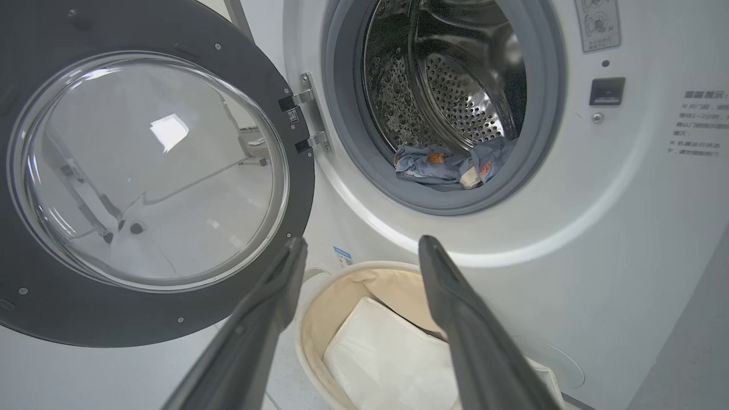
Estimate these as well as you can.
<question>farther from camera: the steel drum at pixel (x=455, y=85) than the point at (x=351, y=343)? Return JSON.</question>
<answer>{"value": true}</answer>
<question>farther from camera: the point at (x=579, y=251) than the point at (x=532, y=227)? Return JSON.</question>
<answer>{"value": false}</answer>
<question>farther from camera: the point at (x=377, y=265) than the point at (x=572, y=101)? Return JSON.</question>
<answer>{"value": true}</answer>
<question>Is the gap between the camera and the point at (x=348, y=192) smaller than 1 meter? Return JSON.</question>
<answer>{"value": true}</answer>
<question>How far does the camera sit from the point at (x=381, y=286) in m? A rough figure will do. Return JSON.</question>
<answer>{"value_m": 0.53}</answer>
